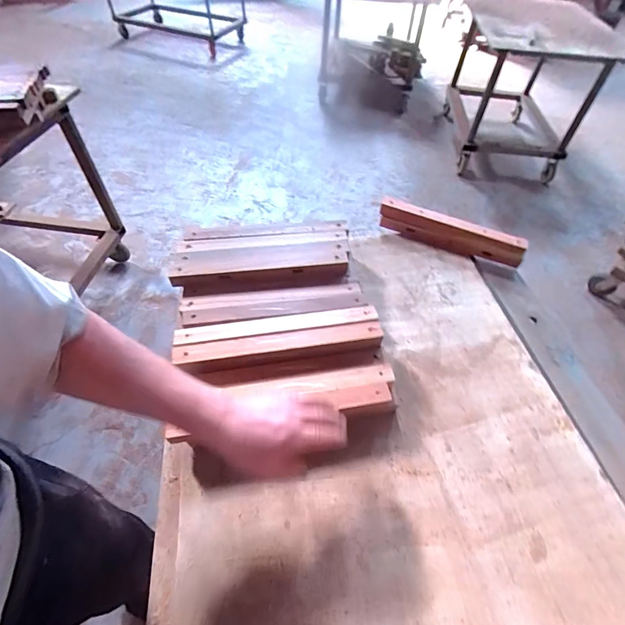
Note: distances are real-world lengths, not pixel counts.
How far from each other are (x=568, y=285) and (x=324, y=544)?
1.82 m

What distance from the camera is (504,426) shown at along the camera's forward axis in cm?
57.5

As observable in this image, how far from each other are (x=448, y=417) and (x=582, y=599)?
25.8cm

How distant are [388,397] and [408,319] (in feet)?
0.69

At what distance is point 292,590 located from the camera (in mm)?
440

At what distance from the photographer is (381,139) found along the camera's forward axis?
99.25 inches

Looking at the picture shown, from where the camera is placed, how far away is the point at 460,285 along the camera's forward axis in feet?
2.50

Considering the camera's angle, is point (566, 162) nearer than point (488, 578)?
No

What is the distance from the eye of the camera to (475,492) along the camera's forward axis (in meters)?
0.52

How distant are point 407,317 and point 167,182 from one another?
190.0cm

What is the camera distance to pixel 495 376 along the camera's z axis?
0.63m

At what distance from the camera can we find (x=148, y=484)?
1163 mm

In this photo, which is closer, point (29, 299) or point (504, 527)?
point (29, 299)

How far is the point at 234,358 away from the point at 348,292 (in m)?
0.24

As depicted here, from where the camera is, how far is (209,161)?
2.19 m

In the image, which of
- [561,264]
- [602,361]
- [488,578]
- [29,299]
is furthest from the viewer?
[561,264]

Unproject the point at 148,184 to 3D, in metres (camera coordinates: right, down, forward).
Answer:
(-0.950, -0.740, 2.069)

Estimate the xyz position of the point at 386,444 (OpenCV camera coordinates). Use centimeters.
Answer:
(11.5, 20.4, 55.3)

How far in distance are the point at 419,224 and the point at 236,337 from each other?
1.627 ft

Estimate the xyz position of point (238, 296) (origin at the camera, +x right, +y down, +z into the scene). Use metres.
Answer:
(-0.133, -0.029, 0.648)

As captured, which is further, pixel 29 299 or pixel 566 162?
pixel 566 162

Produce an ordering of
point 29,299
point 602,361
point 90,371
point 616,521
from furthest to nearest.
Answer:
point 602,361, point 616,521, point 90,371, point 29,299

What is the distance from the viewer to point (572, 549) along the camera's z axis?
18.79 inches
